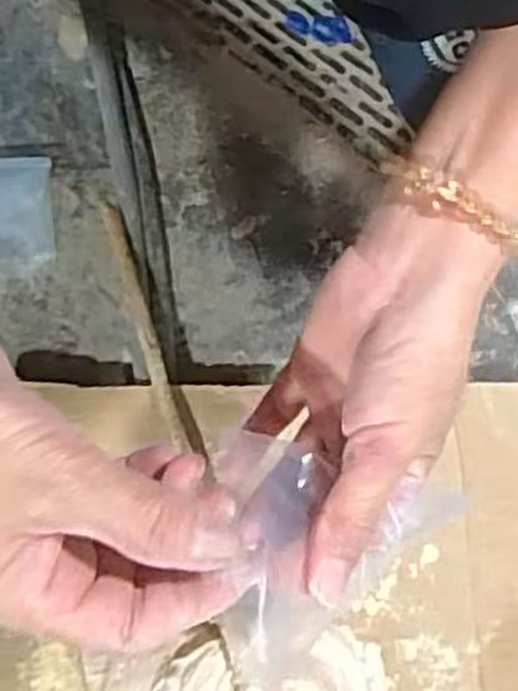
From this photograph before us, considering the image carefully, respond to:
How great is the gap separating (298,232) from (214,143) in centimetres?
7.6

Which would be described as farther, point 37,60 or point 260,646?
point 37,60

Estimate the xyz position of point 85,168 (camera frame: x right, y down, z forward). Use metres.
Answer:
(-0.105, -0.108, 0.531)

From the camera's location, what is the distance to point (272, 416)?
38.4 centimetres

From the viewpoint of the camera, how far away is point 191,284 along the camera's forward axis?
1.698 ft

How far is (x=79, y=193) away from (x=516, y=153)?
305mm

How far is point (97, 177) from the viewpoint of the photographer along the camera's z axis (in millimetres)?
530

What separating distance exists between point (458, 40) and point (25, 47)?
0.27 m

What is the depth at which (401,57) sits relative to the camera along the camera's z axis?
476mm

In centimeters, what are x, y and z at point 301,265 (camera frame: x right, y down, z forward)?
(2.5, -4.7, 51.2)

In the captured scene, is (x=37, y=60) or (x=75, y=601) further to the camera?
(x=37, y=60)

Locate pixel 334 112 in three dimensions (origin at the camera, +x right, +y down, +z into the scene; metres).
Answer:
(0.045, -0.141, 0.515)

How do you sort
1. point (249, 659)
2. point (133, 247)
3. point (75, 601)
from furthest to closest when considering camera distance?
point (133, 247) > point (249, 659) > point (75, 601)

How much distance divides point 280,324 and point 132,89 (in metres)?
0.17

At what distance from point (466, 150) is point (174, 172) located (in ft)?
0.84

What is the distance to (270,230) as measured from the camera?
1.695 ft

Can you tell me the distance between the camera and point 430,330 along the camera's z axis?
302 millimetres

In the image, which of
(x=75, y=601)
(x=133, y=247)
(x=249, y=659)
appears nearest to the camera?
(x=75, y=601)

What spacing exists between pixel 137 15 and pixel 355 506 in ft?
1.18

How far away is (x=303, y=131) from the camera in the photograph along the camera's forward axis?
0.52 m

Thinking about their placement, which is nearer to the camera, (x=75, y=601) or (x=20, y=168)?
(x=75, y=601)

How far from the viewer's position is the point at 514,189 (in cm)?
29.7

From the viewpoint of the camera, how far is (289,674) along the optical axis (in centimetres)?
46.0
